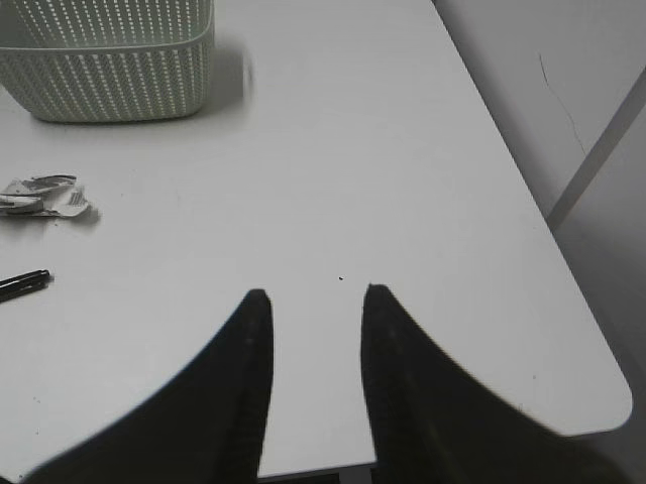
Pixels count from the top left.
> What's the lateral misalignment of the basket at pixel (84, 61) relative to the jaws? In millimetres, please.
Left: 193 millimeters
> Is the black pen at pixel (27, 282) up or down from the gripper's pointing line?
Down
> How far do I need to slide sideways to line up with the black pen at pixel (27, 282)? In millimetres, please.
Left: 213 millimeters
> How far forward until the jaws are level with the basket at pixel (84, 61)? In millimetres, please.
Roughly 346 millimeters
